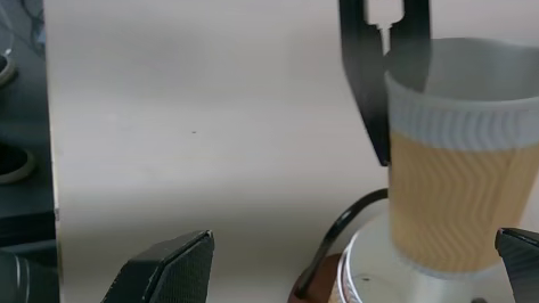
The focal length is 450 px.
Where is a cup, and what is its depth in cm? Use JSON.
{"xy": [470, 134], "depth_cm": 15.0}
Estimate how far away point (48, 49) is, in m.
0.402
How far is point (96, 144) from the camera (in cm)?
36.2
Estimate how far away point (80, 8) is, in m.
0.428
